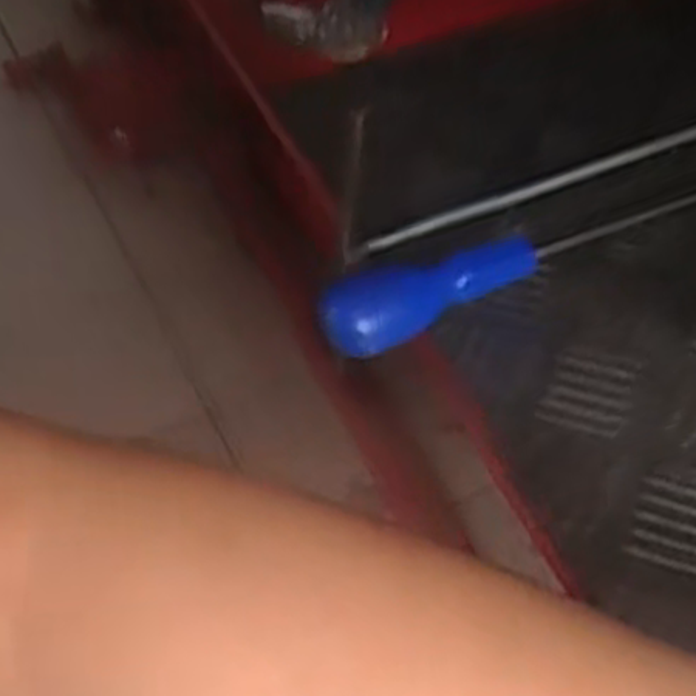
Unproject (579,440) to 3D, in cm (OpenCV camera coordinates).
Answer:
(8.9, 3.5, 42.6)

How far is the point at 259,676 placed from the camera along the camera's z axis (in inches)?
10.02

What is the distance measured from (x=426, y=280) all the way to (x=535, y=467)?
0.281 ft

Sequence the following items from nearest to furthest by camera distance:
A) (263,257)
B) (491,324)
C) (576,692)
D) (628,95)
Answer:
1. (576,692)
2. (491,324)
3. (628,95)
4. (263,257)

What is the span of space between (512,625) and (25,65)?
3.442 ft

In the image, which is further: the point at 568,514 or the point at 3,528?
the point at 568,514

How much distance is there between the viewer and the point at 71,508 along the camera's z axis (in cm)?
27.4

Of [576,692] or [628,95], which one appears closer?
[576,692]

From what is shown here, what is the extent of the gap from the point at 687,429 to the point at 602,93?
19.5cm

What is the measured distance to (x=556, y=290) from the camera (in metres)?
0.471

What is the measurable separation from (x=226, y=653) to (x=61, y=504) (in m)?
0.055

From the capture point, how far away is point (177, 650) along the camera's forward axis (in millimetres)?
256

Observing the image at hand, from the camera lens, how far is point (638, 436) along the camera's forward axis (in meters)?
0.422

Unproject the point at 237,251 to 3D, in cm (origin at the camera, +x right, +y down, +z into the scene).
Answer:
(-11.1, -9.8, 114.5)

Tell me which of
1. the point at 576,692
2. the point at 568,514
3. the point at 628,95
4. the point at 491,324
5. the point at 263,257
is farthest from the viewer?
the point at 263,257

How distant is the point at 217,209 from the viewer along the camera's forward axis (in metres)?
1.121

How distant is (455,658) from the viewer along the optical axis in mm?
256

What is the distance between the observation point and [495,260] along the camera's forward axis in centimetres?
44.4

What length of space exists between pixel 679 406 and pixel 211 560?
23.1cm

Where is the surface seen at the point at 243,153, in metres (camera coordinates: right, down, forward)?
(-0.099, -0.186, 1.085)

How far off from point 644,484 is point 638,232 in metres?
0.129

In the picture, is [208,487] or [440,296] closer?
[208,487]

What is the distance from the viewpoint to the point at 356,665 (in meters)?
0.255
